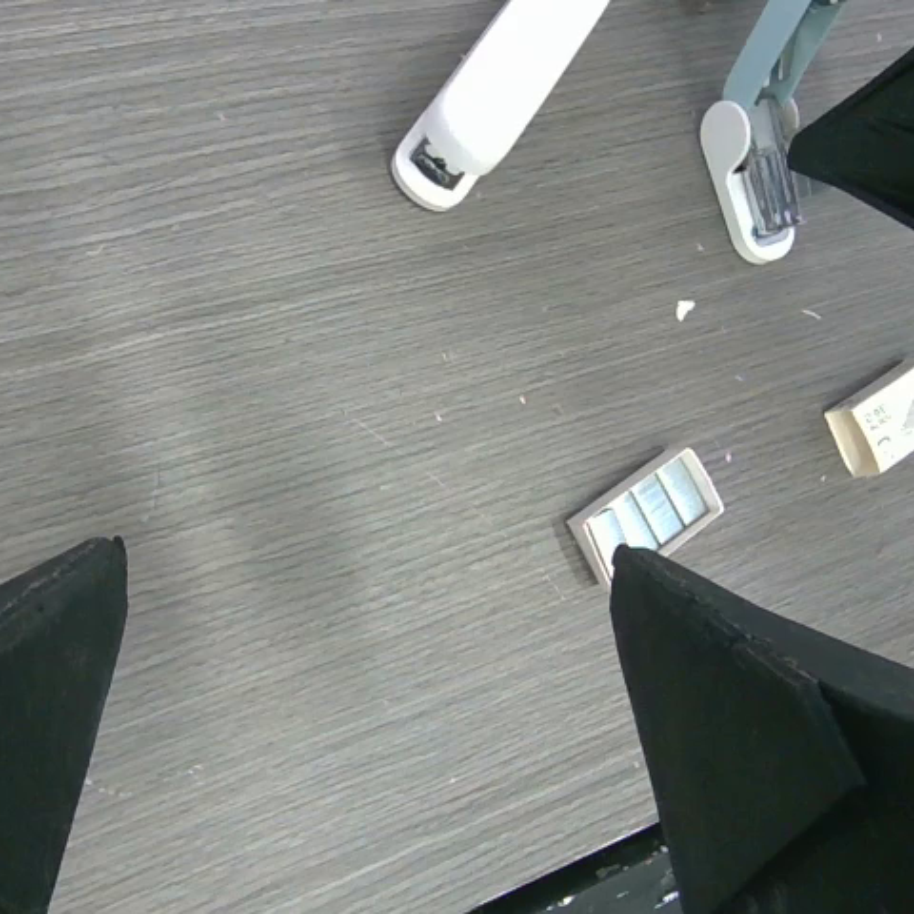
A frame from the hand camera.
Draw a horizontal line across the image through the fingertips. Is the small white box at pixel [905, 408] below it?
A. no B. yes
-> A
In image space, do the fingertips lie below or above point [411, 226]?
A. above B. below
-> B
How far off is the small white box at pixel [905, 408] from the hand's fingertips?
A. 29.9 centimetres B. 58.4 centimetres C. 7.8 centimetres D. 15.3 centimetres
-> A
